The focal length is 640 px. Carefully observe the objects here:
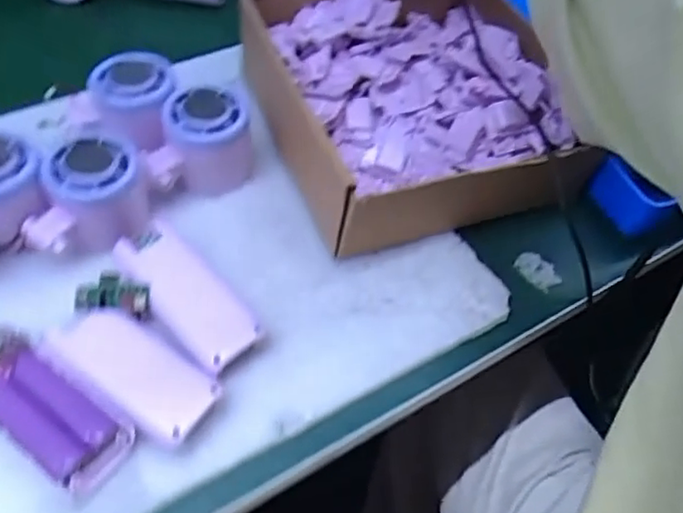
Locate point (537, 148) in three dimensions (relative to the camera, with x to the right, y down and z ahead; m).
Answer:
(0.135, -0.074, 0.442)

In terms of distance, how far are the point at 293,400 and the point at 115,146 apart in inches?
7.32

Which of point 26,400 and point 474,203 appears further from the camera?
point 474,203

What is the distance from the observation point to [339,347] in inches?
15.04

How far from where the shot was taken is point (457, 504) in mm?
554

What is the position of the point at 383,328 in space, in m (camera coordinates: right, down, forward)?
(0.026, 0.044, 0.396)

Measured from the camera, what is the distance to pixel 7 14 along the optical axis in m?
0.655

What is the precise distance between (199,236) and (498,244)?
0.200m

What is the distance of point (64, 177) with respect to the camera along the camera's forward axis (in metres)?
0.367

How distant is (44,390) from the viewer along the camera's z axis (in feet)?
1.094

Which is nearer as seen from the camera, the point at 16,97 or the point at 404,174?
the point at 404,174

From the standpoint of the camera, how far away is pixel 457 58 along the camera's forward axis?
18.24 inches

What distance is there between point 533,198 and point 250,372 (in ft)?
0.746

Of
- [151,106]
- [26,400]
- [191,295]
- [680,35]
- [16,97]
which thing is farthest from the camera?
[16,97]

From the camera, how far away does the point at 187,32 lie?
0.626m

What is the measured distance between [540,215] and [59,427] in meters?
0.334

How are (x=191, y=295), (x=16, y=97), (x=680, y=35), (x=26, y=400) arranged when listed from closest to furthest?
(x=680, y=35) → (x=26, y=400) → (x=191, y=295) → (x=16, y=97)

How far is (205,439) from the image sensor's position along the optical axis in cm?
34.0

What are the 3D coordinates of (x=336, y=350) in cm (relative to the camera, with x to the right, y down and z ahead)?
(-0.3, 5.5, 38.0)

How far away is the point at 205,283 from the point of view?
0.378m

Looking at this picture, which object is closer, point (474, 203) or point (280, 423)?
point (280, 423)

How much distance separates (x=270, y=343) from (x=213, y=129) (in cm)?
13.7

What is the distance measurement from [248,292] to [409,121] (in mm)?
169
